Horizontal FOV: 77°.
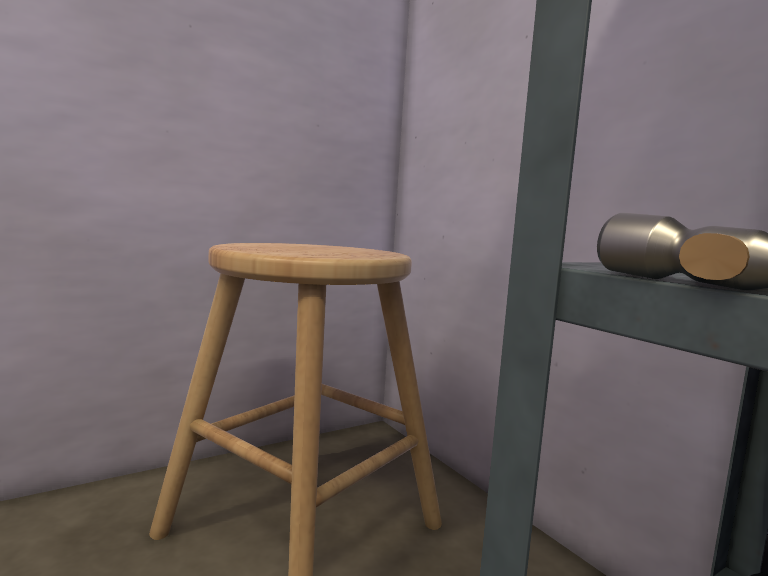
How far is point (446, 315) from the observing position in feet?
3.28

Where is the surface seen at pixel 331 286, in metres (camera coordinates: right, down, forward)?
(-0.118, -0.003, 1.077)

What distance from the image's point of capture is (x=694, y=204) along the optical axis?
23.63 inches

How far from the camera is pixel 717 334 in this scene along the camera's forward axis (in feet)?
0.67

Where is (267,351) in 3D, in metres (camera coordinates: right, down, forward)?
(-0.246, 0.134, 1.017)

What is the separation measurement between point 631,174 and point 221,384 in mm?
818

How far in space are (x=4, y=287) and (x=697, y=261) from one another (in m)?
0.92

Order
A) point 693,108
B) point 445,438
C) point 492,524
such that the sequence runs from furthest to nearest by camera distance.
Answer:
1. point 445,438
2. point 693,108
3. point 492,524

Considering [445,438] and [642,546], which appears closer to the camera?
[642,546]

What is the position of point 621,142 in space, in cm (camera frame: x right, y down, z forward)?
(33.4, -20.5, 67.7)

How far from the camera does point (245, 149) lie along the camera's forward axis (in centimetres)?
92.9

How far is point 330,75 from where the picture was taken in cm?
100.1

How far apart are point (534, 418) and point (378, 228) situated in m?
0.87

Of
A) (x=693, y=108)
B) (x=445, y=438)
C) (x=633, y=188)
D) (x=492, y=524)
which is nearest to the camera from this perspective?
(x=492, y=524)

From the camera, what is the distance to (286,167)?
979mm

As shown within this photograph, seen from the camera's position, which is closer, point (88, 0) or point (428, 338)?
point (88, 0)

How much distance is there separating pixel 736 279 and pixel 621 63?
0.60 meters

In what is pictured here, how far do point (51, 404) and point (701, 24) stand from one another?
1.11 metres

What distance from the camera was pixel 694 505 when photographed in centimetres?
60.9

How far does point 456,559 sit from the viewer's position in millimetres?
727

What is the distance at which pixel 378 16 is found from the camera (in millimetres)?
1041

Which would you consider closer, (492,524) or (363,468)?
(492,524)

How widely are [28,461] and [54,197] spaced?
1.460ft
